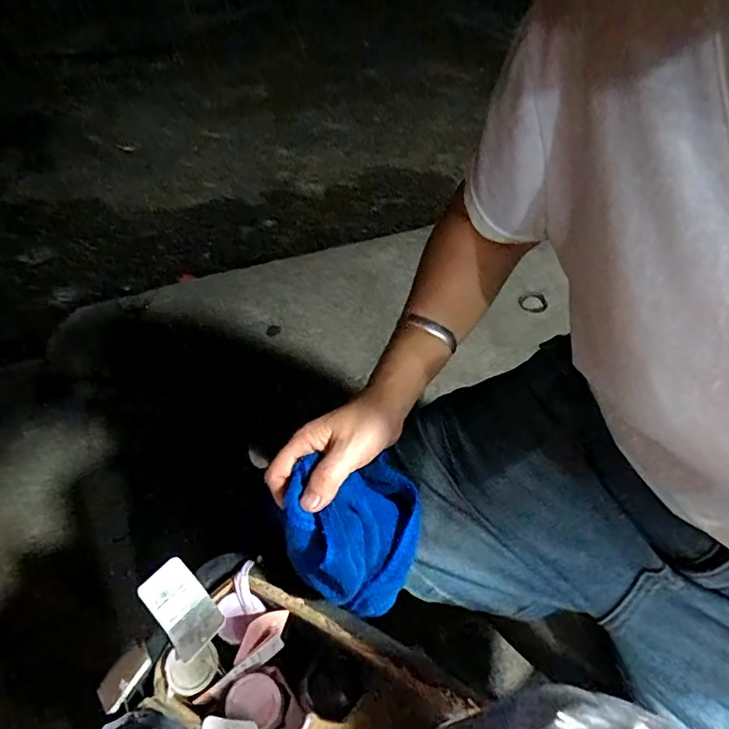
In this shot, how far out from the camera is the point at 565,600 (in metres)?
0.428

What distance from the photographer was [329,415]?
1.331 feet

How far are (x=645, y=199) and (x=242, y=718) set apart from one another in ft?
1.353

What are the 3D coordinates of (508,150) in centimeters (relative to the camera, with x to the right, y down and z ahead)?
(8.4, -12.5, 30.0)

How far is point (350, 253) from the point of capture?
152.8 cm

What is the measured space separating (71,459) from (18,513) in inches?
6.70

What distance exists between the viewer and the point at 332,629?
15.77 inches

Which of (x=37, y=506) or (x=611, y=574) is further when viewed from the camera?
(x=37, y=506)

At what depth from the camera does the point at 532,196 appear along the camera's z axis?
1.040 feet

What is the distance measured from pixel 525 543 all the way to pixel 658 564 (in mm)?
97

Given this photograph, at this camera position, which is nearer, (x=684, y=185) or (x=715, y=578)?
(x=684, y=185)

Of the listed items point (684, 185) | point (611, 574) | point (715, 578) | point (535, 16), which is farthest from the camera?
point (611, 574)

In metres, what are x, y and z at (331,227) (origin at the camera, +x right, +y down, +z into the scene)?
(-0.117, -0.486, 1.827)

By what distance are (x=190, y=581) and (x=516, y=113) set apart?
0.419 meters

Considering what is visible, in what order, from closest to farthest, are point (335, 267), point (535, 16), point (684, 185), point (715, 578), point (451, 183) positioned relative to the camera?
point (684, 185) → point (535, 16) → point (715, 578) → point (335, 267) → point (451, 183)

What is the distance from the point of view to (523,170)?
301 millimetres

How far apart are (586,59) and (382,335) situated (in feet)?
3.861

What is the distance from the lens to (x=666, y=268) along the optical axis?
238 millimetres

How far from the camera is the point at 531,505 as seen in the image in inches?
16.89

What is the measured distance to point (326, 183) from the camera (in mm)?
1769

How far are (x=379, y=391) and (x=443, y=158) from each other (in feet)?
6.288

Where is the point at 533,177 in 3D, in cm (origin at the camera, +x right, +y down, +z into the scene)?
(9.9, -11.0, 30.3)

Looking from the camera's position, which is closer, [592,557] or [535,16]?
[535,16]
